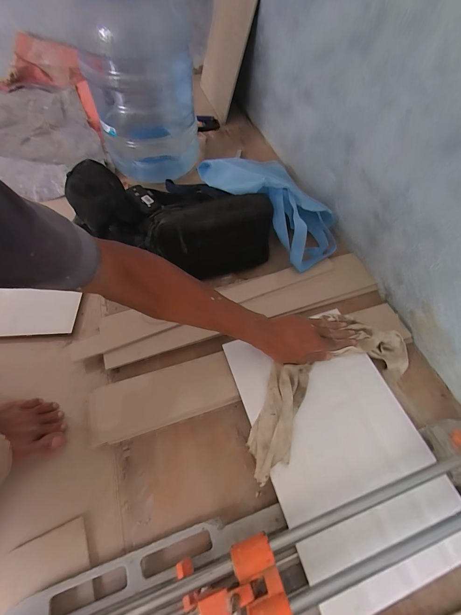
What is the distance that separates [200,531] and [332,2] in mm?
1070

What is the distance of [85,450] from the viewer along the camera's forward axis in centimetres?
46.1

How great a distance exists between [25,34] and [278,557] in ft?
5.367

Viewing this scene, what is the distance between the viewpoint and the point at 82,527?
415mm

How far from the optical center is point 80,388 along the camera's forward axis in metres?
0.517

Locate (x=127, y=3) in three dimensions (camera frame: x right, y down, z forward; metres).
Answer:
(-0.229, -0.674, 0.623)

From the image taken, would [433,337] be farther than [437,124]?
Yes

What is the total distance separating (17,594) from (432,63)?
95.7 cm

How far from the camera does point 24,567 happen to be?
38.0 centimetres

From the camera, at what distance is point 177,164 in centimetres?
82.6

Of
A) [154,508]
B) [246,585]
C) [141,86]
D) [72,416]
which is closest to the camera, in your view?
[246,585]

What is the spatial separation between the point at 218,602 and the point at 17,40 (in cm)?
163.7

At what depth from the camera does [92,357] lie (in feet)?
1.751

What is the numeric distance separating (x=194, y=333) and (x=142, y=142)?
0.538m

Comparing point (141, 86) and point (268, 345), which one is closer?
point (268, 345)

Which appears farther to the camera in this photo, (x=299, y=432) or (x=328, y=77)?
(x=328, y=77)

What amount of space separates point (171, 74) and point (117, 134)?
0.648 ft

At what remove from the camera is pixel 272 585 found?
1.031ft

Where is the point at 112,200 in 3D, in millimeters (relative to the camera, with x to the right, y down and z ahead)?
(-267, -242, 637)

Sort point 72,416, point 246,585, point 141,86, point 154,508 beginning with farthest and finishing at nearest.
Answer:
point 141,86, point 72,416, point 154,508, point 246,585

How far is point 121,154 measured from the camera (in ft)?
2.493

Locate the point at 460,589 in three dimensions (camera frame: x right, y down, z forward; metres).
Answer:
(0.311, 0.382, 0.380)

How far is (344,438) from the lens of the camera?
0.445m
